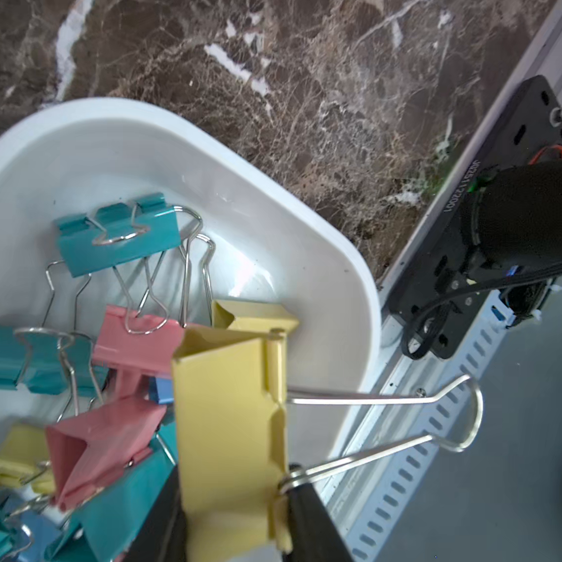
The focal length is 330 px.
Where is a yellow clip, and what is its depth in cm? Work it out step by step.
Pixel: (227, 369)
Edges: (178, 450), (286, 447)
Span in the image = √((286 − 178)² + (450 − 447)²) = 108 px
Actual span ≈ 2.5 cm
Depth = focal length × actual span / span in the image = 330 × 2.5 / 108 = 7.6 cm
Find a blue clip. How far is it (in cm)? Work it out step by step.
Pixel: (136, 230)
Edges: (59, 249), (176, 219)
Span in the image = √((176 − 59)² + (249 − 219)²) = 121 px
Actual span ≈ 4.9 cm
Depth = focal length × actual span / span in the image = 330 × 4.9 / 121 = 13.4 cm
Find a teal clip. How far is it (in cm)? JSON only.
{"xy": [106, 523], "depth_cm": 12.0}
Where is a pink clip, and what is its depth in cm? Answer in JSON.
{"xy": [96, 440], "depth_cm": 12.0}
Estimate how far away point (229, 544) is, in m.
0.08
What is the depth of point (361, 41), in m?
0.20
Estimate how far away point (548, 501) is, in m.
0.33
